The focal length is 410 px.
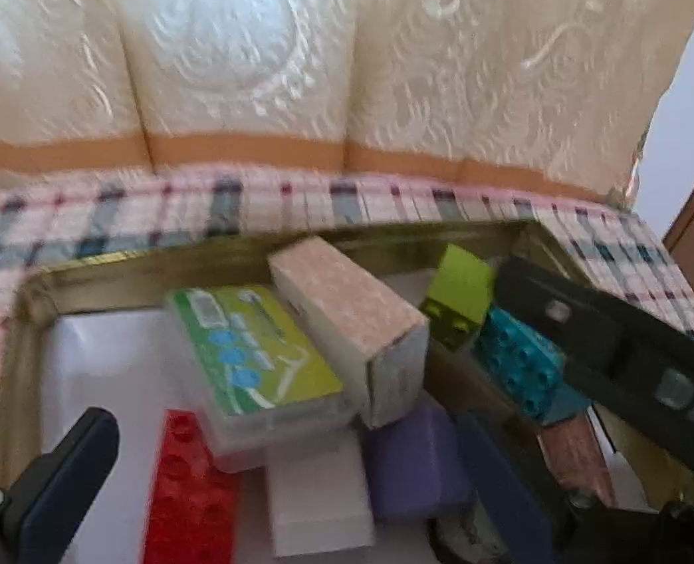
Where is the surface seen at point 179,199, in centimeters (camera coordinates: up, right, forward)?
(5.8, -11.4, 25.9)

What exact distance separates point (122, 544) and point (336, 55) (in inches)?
11.25

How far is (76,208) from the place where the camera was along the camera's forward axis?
23.6cm

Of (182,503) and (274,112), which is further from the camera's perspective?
(274,112)

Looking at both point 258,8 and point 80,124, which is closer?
point 258,8

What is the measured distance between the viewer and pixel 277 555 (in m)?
0.113

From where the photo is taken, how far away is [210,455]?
13.0cm

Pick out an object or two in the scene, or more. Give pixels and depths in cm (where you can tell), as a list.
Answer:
- gold-rimmed tray [22,347]: 12.6 cm
- purple block [417,467]: 13.1 cm
- green-lidded clear case [254,360]
- pale pink-patterned box [351,334]: 13.3 cm
- white block [321,497]: 13.0 cm
- cream curtain [231,8]: 19.4 cm

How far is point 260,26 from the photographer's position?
0.681 ft

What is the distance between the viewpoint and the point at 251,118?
0.262 m

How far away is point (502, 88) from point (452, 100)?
0.043 meters

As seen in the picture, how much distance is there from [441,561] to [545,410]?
0.080m

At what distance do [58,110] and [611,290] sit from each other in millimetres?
451

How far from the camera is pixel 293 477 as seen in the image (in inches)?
5.22

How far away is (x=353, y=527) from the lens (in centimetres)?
12.4

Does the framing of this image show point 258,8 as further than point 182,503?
Yes

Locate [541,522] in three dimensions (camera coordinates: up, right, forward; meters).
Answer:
(-0.045, 0.040, 0.062)

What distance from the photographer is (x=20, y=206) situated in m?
0.227
